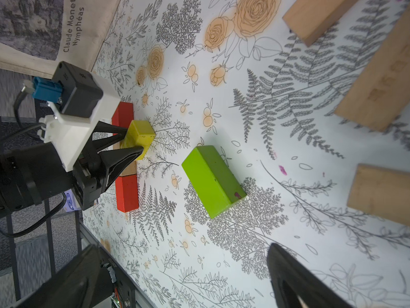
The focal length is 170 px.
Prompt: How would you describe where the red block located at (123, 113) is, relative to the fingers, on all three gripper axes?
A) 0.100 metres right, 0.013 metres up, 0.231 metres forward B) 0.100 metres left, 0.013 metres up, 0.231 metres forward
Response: B) 0.100 metres left, 0.013 metres up, 0.231 metres forward

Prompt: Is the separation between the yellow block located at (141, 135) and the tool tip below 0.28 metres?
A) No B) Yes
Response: B) Yes

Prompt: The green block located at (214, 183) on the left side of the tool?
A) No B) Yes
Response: A) No

